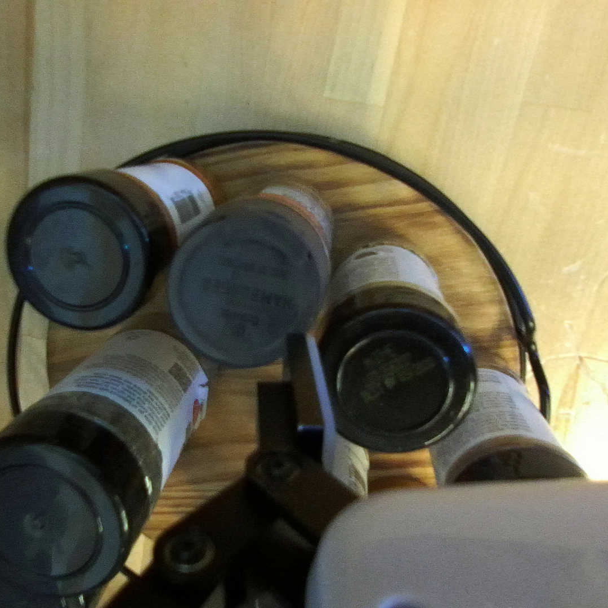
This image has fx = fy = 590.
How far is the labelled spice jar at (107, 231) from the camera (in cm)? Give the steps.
Actual span ≈ 3.9 cm
Opposite edges: (43, 182), (158, 271)
Span in the image = sqrt((158 - 43)^2 + (271 - 182)^2) = 145 px
Distance = focal length * actual span / span in the image = 590 * 3.9 / 145 = 15.9 cm
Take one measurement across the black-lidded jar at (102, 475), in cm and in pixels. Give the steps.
Actual span ≈ 5.0 cm
Opposite edges: (37, 402), (144, 522)
Span in the image = sqrt((144 - 37)^2 + (522 - 402)^2) = 161 px
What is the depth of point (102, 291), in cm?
16.7
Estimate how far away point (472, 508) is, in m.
0.078
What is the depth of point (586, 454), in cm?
29.2
